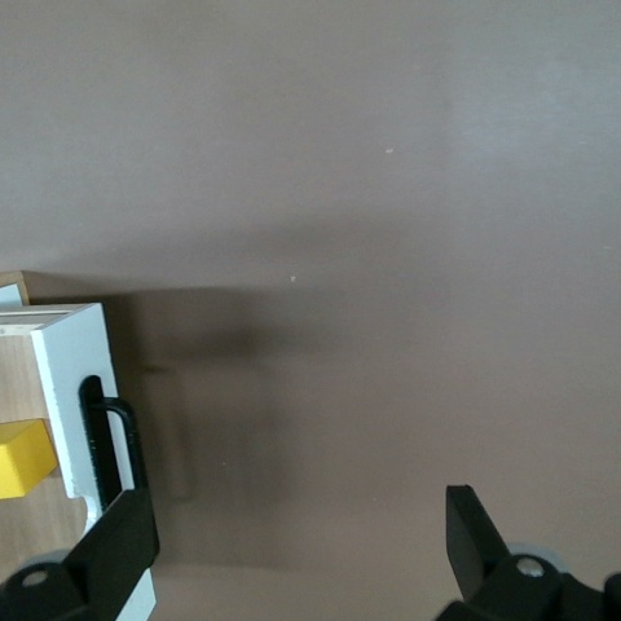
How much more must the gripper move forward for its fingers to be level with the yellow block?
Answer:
25.0 cm
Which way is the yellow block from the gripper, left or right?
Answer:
Left
